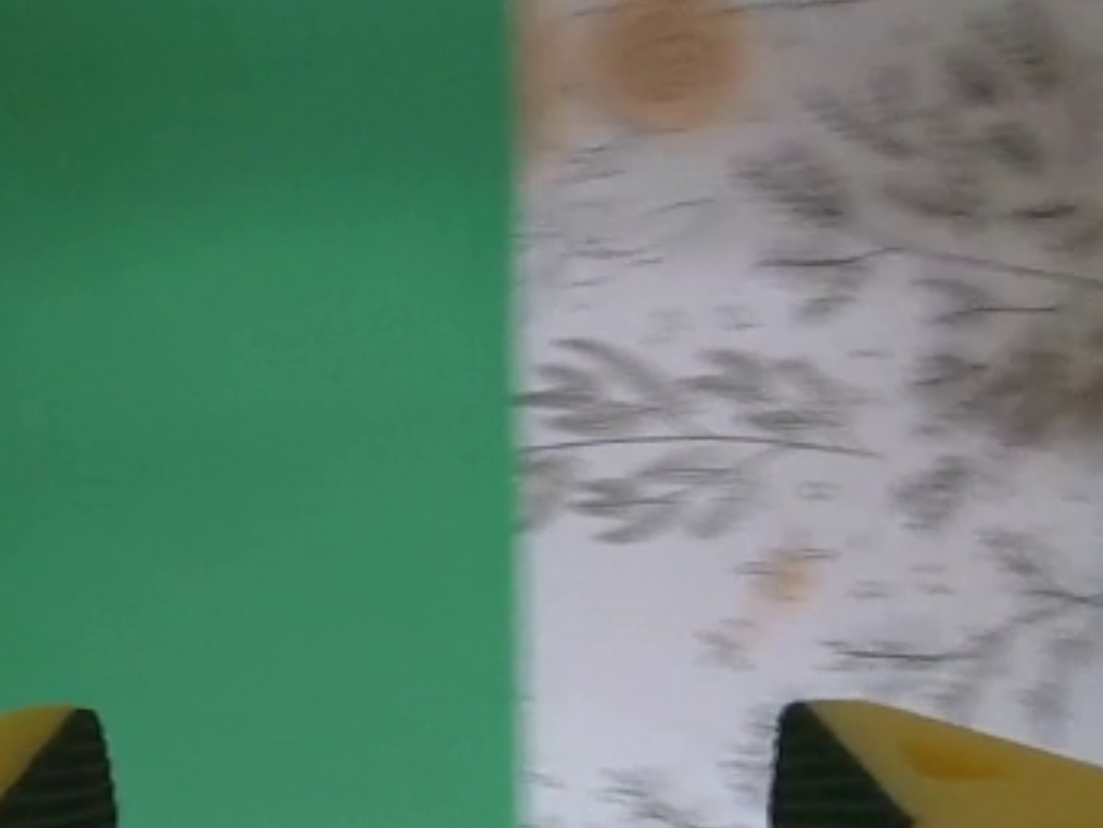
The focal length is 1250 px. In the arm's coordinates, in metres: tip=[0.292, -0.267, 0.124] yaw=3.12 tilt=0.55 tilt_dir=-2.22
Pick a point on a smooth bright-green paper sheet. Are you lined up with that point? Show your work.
Smooth bright-green paper sheet: pixel (210, 162)
Going straight down, the gripper lands at: (201, 514)
Error right in the image ≈ 0.002 m
Error up in the image ≈ 0.056 m
Image right, in the arm's axes = (cos(yaw), sin(yaw)) = (cos(3.12), sin(3.12)) = (-1.000, 0.022)
Image up, in the arm's axes = (-sin(yaw), cos(yaw)) = (-0.022, -1.000)
Move = error right · image right + error up · image up = 0.002 · (-1.000, 0.022) + 0.056 · (-0.022, -1.000) = (-0.003, -0.056) m
Goal = tip + move = (0.292, -0.267) + (-0.003, -0.056) = (0.289, -0.323) m
Length of the move = √((-0.003)² + (-0.056)²) = 0.056 m
Lined up (within 0.02 m)? 0.056 ≥ 0.02, so no
